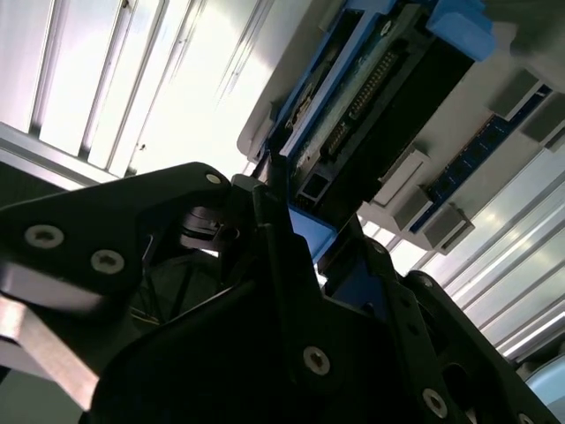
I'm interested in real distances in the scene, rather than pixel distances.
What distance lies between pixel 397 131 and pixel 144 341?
0.093 metres

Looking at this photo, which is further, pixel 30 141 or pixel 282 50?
pixel 30 141

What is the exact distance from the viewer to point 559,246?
33.2 centimetres

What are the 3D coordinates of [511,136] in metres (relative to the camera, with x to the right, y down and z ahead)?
(0.179, -0.057, 0.268)

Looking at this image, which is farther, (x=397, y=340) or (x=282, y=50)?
(x=282, y=50)

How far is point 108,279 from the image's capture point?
0.063 m

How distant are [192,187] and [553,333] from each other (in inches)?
18.53

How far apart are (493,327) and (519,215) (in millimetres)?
149

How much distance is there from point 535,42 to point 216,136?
0.709 ft

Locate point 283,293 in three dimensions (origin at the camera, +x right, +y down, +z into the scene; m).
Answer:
(0.001, 0.018, 0.075)

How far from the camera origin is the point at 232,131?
0.279 meters

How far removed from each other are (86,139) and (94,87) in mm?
45

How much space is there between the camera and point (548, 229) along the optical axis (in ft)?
1.054

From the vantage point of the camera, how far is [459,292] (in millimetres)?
365

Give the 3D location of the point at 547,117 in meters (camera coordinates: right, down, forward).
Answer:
(0.192, -0.067, 0.249)

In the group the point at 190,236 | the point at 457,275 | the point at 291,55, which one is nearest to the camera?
the point at 190,236

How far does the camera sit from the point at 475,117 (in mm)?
261

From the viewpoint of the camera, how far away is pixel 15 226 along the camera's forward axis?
64 mm

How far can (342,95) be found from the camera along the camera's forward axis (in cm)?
12.7

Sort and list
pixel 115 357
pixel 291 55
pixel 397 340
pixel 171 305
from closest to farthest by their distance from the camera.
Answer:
pixel 115 357
pixel 397 340
pixel 291 55
pixel 171 305

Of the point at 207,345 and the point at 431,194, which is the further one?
the point at 431,194

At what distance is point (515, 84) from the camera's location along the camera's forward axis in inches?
9.57

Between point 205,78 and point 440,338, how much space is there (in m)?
0.231
